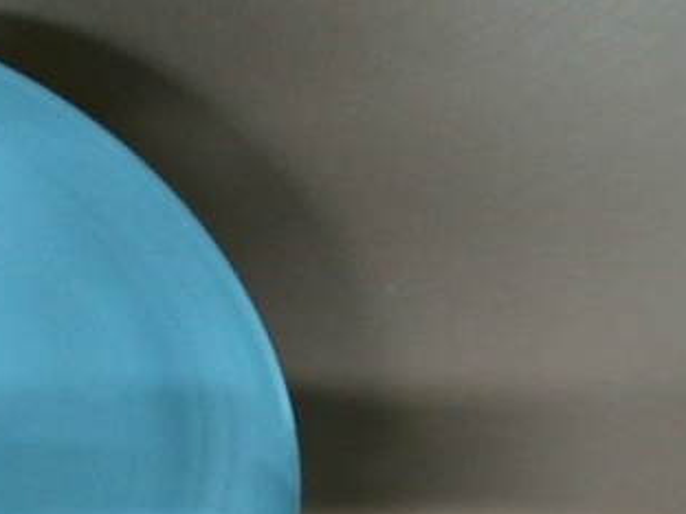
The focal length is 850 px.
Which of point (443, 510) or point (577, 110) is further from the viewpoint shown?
point (443, 510)

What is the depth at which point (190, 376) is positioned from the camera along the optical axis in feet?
0.639

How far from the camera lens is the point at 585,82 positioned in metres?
0.176

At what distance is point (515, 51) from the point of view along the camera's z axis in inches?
6.86

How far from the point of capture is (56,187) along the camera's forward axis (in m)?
0.181

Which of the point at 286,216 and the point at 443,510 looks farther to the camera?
the point at 443,510

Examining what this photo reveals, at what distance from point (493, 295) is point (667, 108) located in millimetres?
52

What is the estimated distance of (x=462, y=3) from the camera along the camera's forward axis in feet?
0.562

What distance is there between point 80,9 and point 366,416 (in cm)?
10.9

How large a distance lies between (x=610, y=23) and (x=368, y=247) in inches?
2.57

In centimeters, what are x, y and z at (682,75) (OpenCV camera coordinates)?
(6.7, -3.6, 17.6)

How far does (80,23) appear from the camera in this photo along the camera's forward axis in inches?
6.81

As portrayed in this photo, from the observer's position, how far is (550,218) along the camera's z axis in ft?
0.607

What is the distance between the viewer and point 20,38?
174mm

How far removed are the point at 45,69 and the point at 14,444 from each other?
0.091 m

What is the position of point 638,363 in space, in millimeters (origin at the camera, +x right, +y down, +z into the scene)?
(67, 24, 195)

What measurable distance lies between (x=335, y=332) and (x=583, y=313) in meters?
0.055

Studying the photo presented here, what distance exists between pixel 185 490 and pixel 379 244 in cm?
7.8

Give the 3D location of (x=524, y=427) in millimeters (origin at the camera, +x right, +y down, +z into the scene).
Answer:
(43, 40, 201)

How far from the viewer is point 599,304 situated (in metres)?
0.191
